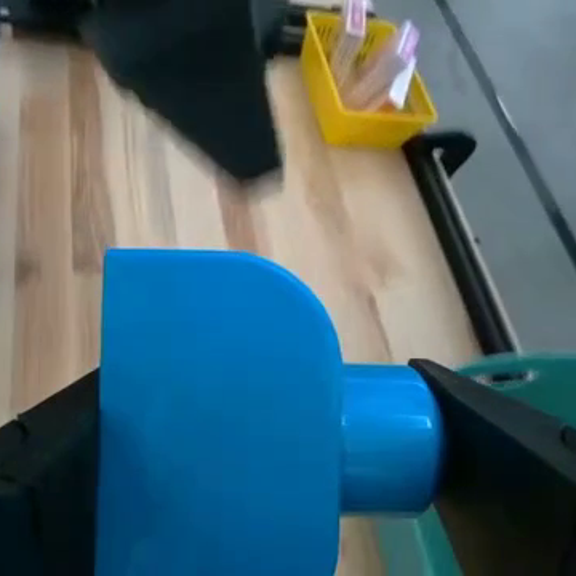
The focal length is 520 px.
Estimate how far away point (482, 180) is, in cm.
202.3
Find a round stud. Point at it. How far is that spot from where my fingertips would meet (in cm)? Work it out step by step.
Where the fingertips would meet: pixel (272, 380), depth ~ 10.9 cm
Round stud: pixel (391, 440), depth ~ 8.2 cm
Forward = object depth - fingertip depth = 8.2 - 10.9 = -2.7 cm
Right of the fingertips ~ 1.6 cm
Down from the fingertips ~ 0.5 cm
Straight-line distance = sqrt(forward**2 + right**2 + down**2) = sqrt((-2.7)**2 + 1.6**2 + 0.5**2) = 3.2 cm
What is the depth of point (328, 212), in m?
0.51
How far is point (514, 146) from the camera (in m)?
2.19
